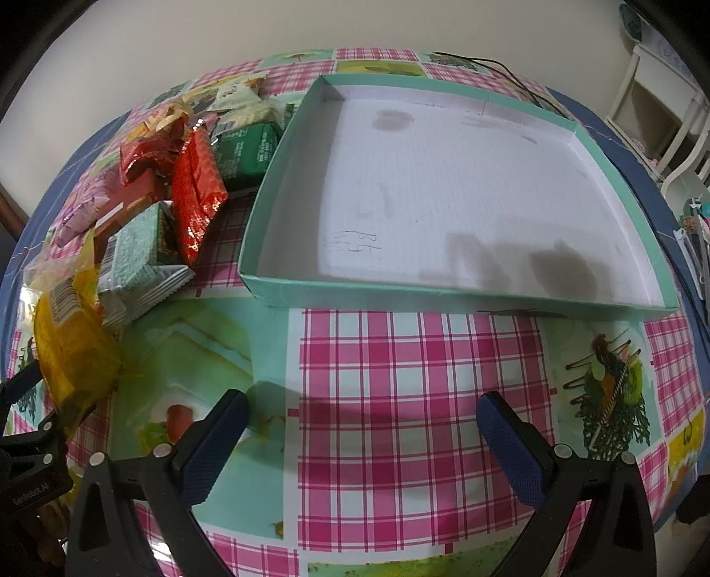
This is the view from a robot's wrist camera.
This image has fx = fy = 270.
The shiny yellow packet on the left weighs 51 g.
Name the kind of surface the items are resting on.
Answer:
A table with a patterned tablecloth
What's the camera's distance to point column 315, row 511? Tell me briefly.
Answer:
Looks like 9.0 centimetres.
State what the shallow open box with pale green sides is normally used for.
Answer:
Holding or storing things
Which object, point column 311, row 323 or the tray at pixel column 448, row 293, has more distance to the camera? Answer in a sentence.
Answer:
Point column 311, row 323 is deeper.
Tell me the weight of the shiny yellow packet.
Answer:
The shiny yellow packet weighs 51 g.
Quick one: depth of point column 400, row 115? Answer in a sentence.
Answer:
The depth is 19.5 centimetres.
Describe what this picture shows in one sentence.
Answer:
A gripper's jaws are over a table with a patterned cover, where a pile of colourful wrapped packets sits beside an empty, shallow box with a white inside and pale green edges.
